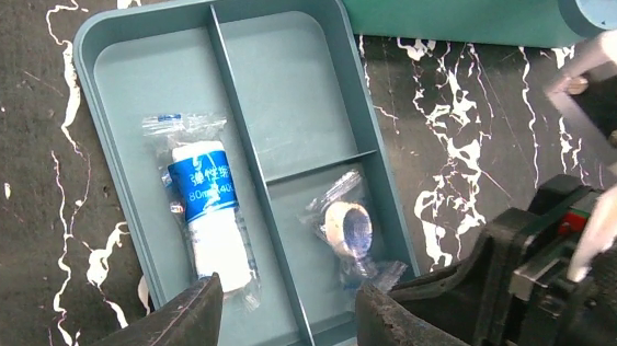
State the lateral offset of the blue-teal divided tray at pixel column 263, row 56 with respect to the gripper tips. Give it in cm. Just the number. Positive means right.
-1.7

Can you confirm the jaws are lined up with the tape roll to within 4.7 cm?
no

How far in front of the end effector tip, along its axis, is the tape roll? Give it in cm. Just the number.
8.6

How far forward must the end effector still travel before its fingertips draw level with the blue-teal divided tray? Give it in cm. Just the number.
17.8

